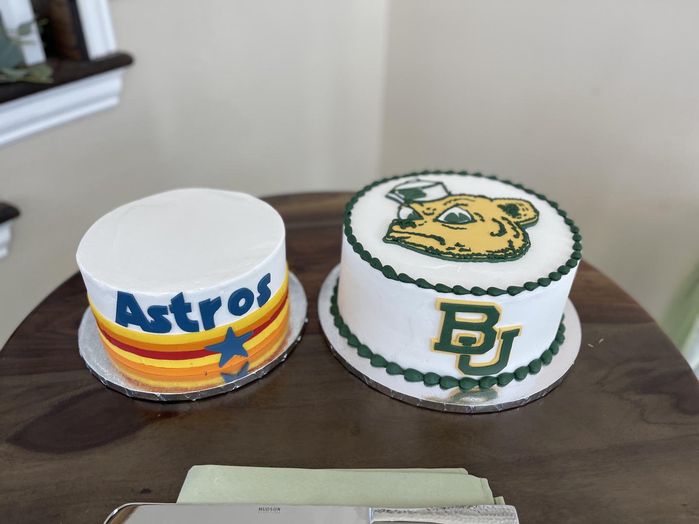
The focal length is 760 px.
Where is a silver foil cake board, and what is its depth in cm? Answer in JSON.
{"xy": [452, 394], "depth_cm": 80.0}
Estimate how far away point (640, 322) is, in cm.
89.8
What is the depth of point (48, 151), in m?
1.072
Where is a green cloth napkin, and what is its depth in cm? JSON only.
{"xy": [336, 487], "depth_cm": 71.2}
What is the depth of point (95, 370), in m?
0.806
